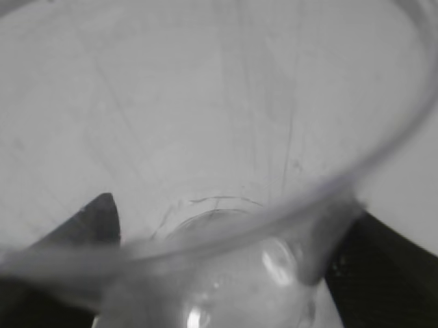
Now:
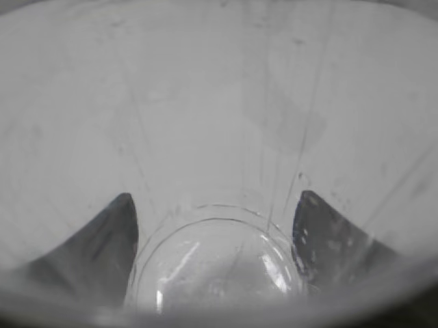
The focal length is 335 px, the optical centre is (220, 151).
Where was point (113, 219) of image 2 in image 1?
on the gripper
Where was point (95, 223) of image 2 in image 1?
on the gripper
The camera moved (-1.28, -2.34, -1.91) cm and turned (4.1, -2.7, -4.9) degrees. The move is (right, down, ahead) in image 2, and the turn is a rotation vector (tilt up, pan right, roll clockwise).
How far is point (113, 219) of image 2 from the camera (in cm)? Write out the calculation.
Same point in image 1: it moves with the camera, so can't triangulate
Depth ≈ 10.0 cm
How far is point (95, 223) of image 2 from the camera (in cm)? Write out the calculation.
Same point in image 1: it moves with the camera, so can't triangulate
Depth ≈ 9.4 cm
